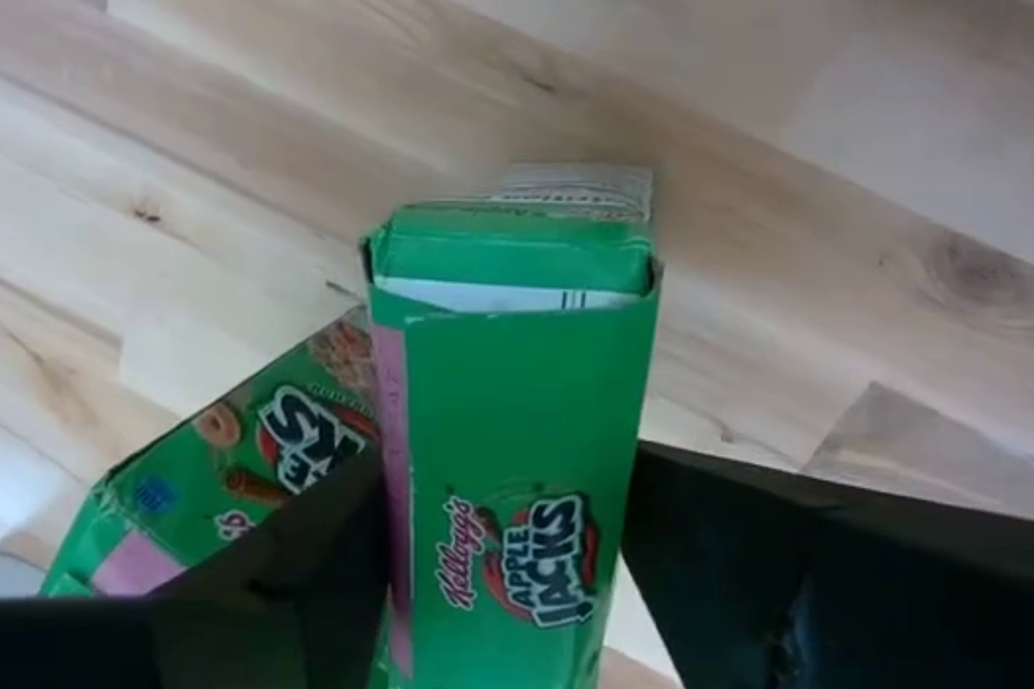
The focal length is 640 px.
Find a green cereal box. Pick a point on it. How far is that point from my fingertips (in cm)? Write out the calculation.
Where the fingertips would meet: pixel (500, 471), depth ≈ 11.0 cm
Green cereal box: pixel (518, 501), depth ≈ 8.1 cm
Forward = object depth - fingertip depth = 8.1 - 11.0 = -2.9 cm
Right of the fingertips ≈ 0.0 cm
Down from the fingertips ≈ -0.1 cm
Total distance = sqrt(forward^2 + right^2 + down^2) = sqrt((-2.9)^2 + 0.0^2 + (-0.1)^2) = 2.9 cm
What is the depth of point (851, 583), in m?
0.055
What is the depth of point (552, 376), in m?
0.075
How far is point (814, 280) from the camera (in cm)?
17.5
